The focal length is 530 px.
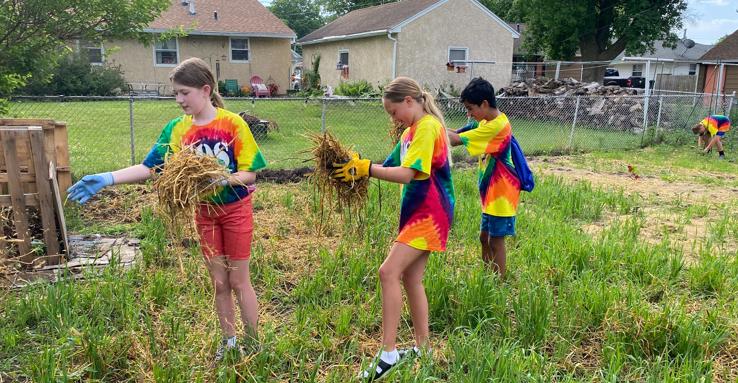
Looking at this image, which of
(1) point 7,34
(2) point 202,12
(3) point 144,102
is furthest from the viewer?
(2) point 202,12

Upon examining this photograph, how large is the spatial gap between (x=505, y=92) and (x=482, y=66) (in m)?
3.59

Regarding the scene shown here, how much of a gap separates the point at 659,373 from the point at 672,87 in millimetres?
32561

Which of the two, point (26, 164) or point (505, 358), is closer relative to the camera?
point (505, 358)

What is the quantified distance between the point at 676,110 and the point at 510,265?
14339 mm

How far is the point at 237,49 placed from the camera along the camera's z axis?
81.7 feet

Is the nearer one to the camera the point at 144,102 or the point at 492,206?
the point at 492,206

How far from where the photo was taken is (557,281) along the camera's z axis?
434 centimetres

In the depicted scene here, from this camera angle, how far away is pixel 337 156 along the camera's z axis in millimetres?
3200

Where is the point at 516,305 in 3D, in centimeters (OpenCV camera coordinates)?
(100, 77, 357)

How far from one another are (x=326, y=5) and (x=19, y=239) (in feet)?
184

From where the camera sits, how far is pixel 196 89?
2.82m

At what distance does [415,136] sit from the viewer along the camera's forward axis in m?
2.83

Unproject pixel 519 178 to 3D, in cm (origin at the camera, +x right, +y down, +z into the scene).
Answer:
(117, -10, 411)

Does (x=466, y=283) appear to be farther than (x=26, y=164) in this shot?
No

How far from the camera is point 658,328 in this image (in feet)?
11.1

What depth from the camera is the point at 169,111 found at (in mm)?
15278

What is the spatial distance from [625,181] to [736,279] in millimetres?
5370

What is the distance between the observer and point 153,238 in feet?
16.0

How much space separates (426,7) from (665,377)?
66.7ft

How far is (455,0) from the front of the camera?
21865 mm

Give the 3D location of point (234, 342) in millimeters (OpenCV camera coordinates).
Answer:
(-774, 863, 3005)

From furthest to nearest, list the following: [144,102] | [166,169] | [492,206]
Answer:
[144,102], [492,206], [166,169]
